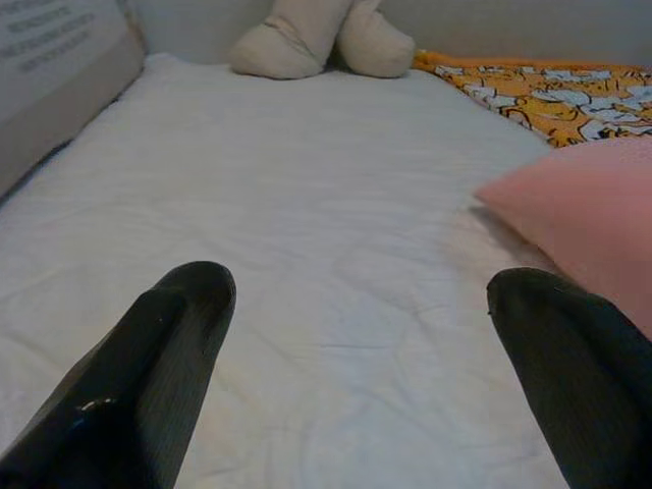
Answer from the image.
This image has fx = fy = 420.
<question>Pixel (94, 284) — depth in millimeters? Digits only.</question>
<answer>354</answer>
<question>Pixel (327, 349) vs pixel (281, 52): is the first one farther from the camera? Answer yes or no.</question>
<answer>no</answer>
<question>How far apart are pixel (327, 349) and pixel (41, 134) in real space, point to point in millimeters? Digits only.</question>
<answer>498</answer>
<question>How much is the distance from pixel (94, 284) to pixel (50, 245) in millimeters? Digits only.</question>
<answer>87</answer>
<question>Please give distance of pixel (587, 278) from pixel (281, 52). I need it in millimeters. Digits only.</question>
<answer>835</answer>
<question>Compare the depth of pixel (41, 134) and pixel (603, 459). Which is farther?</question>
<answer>pixel (41, 134)</answer>
